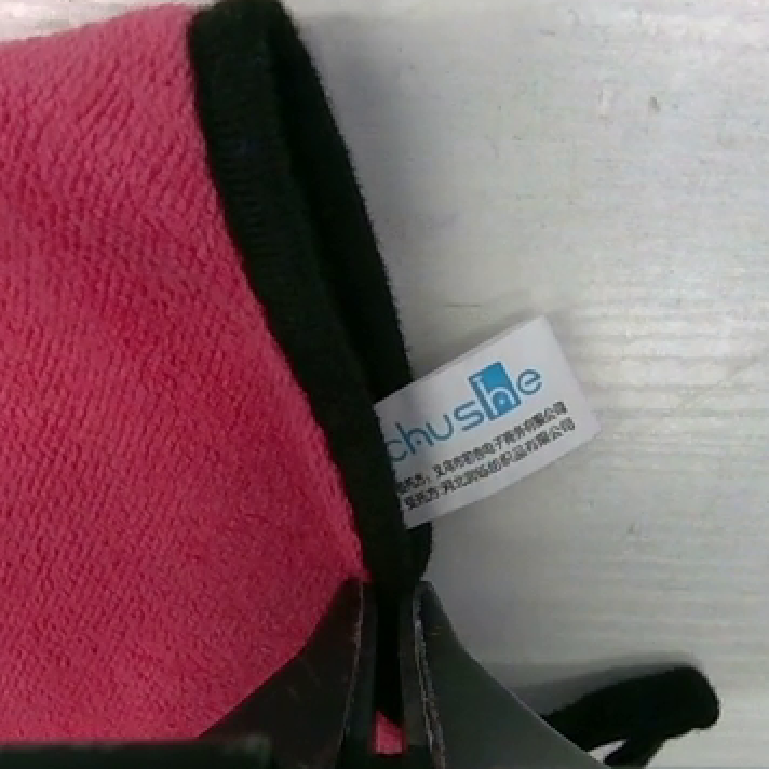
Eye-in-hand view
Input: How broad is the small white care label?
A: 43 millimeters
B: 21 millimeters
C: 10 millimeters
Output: B
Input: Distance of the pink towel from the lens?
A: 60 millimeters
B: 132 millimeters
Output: B
